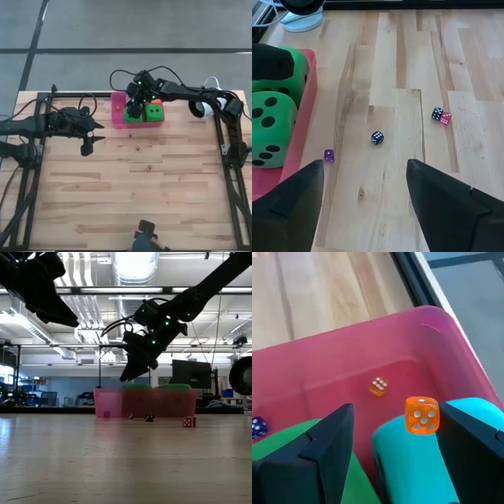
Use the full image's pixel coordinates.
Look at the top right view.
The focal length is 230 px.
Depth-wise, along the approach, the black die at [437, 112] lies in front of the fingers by 0.239 metres.
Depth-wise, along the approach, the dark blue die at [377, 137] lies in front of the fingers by 0.208 metres.
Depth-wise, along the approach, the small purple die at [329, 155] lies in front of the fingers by 0.190 metres.
